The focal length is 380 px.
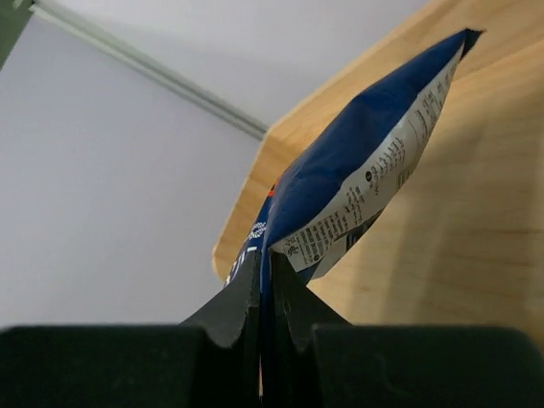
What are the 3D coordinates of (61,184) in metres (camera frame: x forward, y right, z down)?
(0.752, -0.423, -0.039)

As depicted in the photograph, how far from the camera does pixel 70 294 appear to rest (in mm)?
743

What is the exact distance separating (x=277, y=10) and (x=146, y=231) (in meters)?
0.51

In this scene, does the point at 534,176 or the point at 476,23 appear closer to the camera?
the point at 534,176

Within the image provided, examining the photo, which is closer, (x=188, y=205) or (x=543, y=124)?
(x=543, y=124)

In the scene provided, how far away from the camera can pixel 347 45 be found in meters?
0.49

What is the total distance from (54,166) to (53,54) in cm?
23.0

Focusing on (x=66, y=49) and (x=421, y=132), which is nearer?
(x=421, y=132)

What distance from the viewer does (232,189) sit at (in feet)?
2.82

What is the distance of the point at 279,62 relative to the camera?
23.86 inches

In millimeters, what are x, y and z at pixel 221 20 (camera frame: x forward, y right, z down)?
(571, -77, -277)

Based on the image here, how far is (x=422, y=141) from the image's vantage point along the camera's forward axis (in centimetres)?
14.3

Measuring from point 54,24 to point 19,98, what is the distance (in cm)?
16.9

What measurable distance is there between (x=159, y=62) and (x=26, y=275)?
0.51m

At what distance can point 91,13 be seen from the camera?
73.5 cm

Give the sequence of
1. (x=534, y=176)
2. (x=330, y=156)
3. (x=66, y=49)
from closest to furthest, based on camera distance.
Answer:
(x=330, y=156) < (x=534, y=176) < (x=66, y=49)

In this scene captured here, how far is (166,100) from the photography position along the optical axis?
826 millimetres

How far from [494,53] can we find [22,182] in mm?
807

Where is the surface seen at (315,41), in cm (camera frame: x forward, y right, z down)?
(51.9, 5.9, -22.3)

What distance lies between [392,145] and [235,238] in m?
0.32

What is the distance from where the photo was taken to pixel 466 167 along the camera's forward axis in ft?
0.67

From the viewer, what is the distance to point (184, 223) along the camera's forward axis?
82.0cm

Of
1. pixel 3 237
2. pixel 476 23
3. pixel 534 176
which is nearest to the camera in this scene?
pixel 534 176
